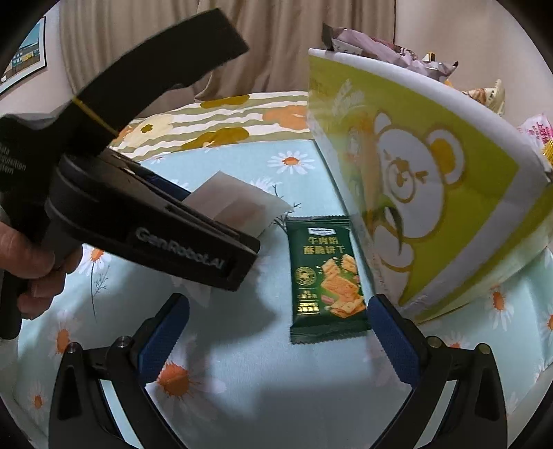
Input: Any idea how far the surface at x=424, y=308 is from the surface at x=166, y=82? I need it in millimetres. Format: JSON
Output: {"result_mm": 143}
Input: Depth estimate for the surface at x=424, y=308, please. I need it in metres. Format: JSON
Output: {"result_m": 0.081}
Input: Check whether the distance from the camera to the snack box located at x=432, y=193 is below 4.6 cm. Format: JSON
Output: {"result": false}
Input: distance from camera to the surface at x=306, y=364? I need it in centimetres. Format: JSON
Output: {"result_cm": 10.9}
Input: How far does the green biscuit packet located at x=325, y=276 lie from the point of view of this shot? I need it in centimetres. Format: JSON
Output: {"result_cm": 13.8}
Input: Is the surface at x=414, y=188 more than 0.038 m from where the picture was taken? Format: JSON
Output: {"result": true}
